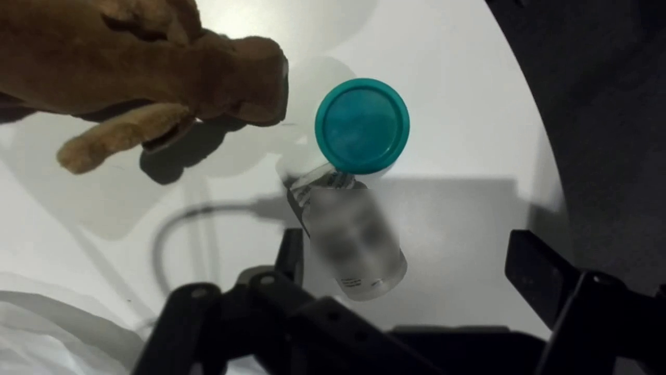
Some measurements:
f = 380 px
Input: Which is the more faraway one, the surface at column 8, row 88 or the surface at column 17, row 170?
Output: surface at column 17, row 170
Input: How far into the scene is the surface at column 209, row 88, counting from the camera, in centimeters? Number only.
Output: 19.4
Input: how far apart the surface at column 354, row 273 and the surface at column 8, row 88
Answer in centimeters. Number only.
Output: 20.1
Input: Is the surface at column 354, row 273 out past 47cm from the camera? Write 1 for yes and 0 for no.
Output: 0
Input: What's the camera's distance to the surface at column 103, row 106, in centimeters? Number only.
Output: 20.8
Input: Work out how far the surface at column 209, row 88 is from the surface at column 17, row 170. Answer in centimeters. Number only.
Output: 15.0
